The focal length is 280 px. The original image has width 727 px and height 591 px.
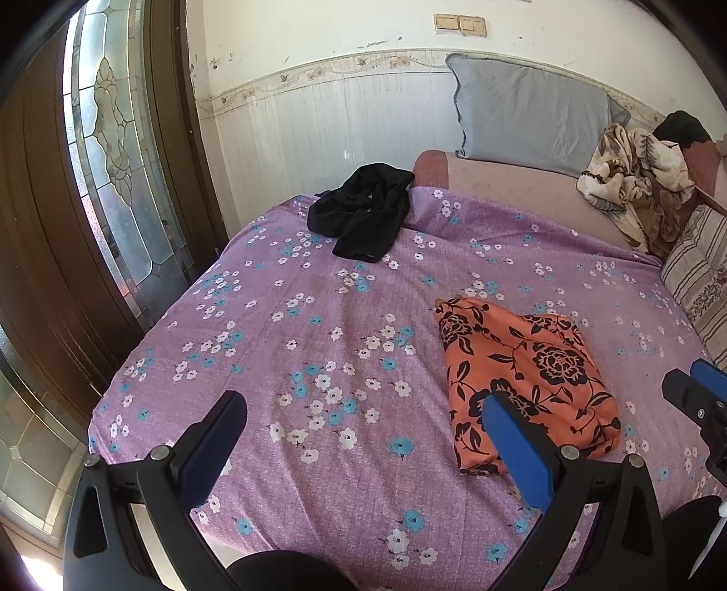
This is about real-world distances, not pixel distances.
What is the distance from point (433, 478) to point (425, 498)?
0.081 feet

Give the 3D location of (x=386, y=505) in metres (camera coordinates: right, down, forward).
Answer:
(0.025, 0.197, 0.234)

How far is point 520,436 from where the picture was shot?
0.076m

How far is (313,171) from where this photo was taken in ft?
3.218

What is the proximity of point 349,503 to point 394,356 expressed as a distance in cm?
21.9

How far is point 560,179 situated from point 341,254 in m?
0.680

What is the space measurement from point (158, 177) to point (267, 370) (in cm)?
89.6

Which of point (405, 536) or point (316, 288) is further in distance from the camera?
point (316, 288)

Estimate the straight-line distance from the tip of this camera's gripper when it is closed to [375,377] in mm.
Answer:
251

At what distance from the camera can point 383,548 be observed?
0.657 ft

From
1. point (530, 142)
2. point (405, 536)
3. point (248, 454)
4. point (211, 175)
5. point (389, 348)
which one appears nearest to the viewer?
point (405, 536)

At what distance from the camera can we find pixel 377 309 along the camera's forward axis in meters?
0.490

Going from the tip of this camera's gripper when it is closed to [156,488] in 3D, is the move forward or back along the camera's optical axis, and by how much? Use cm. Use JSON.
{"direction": "back", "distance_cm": 8.4}

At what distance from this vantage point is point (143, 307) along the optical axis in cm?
75.7

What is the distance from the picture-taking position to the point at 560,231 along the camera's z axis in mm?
567

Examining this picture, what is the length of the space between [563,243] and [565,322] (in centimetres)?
37.1

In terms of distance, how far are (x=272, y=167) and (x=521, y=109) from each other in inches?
37.52

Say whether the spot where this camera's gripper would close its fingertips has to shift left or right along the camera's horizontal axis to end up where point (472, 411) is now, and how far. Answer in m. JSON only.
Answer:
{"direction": "right", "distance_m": 0.115}

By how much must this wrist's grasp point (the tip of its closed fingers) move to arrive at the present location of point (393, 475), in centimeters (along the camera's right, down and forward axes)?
(3.4, 14.0, 13.0)

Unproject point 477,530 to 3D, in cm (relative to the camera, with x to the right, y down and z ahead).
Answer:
(11.6, 21.9, 19.8)

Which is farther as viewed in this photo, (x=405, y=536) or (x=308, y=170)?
(x=308, y=170)

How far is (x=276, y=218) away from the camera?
32.28 inches

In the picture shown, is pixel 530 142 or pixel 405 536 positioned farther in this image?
pixel 530 142

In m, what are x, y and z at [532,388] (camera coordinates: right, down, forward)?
(0.197, 0.088, 0.269)

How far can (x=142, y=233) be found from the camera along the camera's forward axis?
2.341 ft

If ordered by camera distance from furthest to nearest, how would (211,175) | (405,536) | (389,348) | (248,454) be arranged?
(211,175), (389,348), (248,454), (405,536)

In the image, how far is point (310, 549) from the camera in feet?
0.657
